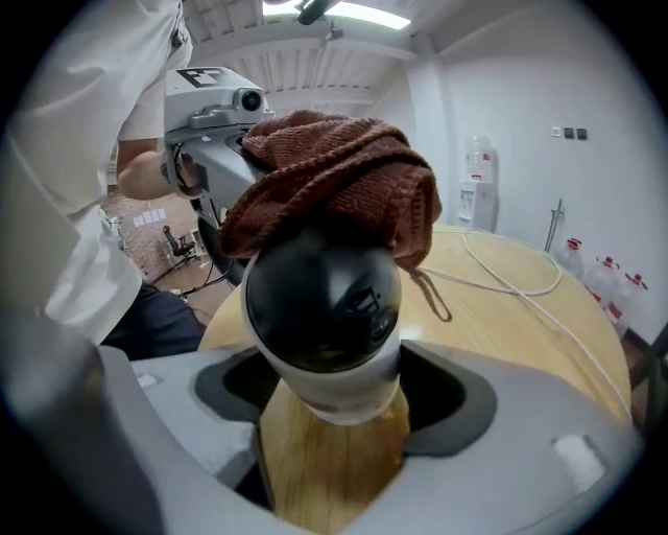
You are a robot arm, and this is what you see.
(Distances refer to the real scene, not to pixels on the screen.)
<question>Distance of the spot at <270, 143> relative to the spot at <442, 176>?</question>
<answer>Somewhere around 214.0 cm.</answer>
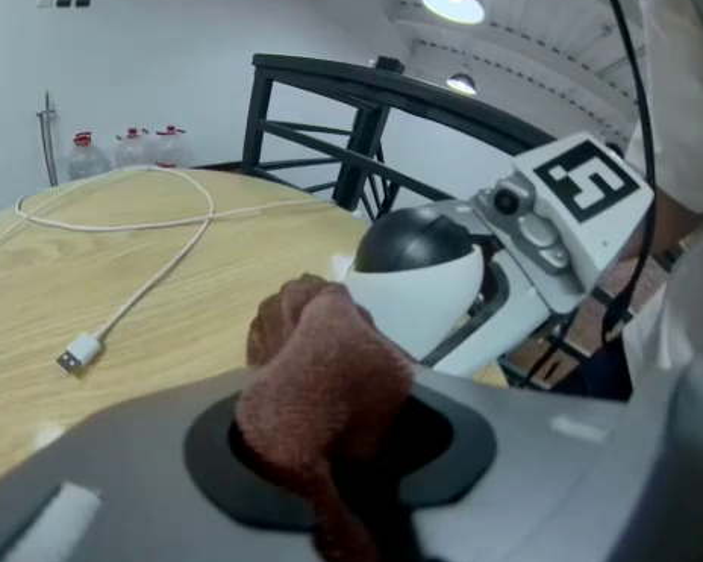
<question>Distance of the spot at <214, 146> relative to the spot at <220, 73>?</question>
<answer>Somewhere around 61.0 cm.</answer>
